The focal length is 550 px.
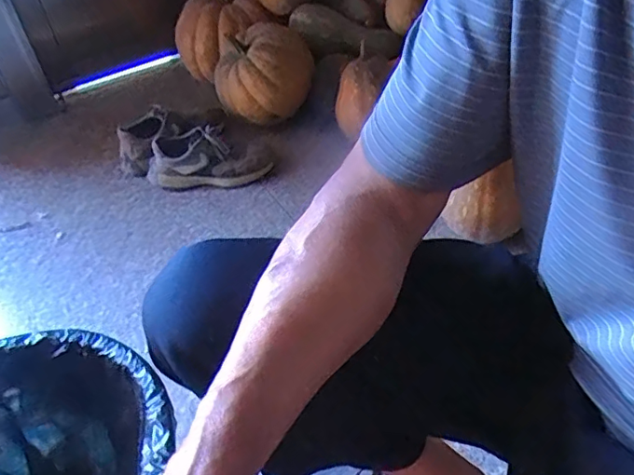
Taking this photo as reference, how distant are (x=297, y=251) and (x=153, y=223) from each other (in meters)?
0.80

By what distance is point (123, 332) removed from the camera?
877 mm

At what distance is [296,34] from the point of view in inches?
47.61

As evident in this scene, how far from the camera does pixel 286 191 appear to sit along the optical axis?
1.12m

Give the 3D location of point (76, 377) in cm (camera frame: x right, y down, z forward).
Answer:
(-24.0, 14.0, 54.7)

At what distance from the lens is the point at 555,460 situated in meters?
0.43

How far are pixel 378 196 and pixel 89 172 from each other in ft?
3.35

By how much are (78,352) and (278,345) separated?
315 mm

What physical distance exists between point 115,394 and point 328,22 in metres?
0.99

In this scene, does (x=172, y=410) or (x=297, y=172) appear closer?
(x=172, y=410)

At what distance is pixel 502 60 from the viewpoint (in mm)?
276

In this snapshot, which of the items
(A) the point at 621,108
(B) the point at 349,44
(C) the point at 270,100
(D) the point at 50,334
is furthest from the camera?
(B) the point at 349,44

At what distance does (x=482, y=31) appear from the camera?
0.27 metres

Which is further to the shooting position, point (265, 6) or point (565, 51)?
point (265, 6)

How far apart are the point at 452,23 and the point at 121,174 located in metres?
1.03

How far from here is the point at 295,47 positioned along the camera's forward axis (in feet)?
3.92

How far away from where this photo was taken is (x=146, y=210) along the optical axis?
110.5 centimetres

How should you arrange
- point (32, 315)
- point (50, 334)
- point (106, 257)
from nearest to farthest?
point (50, 334) < point (32, 315) < point (106, 257)

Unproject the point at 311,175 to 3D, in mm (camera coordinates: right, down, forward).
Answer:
(-11, -130, 1147)

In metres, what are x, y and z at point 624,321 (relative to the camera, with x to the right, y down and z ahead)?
(0.164, 0.045, 0.291)

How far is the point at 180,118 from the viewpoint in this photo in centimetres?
118.6

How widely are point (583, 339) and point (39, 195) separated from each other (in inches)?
43.99

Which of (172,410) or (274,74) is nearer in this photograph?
(172,410)
